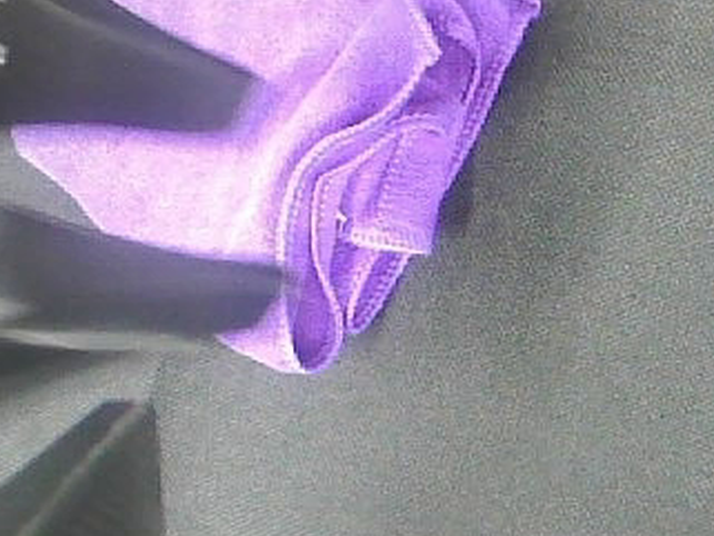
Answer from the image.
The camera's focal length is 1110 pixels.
The lateral move that lines the hand up with the towel located at (379, 38) is 0.016 meters left.
Along the gripper's pointing direction, the towel located at (379, 38) lies ahead of the fingertips by 0.257 meters.
